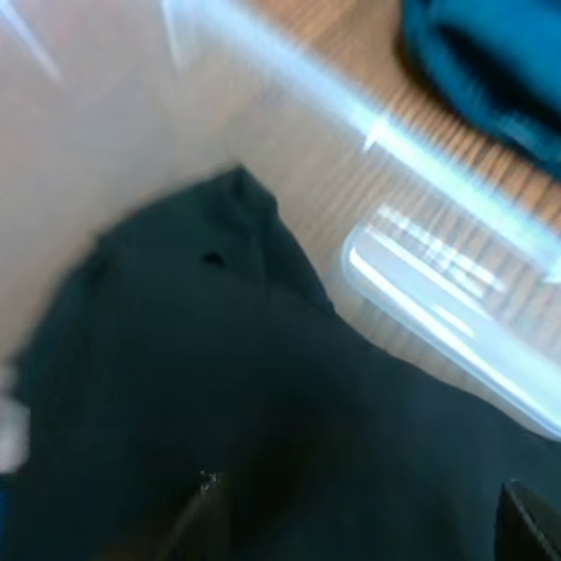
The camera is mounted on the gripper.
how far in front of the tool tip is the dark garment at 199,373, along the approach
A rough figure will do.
0.04 meters
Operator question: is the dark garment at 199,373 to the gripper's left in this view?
yep
